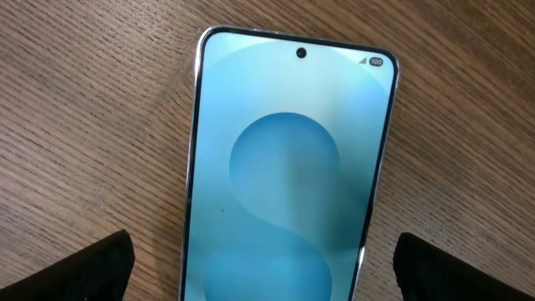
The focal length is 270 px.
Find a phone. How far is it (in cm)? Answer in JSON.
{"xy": [296, 92], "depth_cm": 9.8}
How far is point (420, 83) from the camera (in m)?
0.106
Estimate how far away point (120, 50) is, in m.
0.100
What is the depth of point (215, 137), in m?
0.100
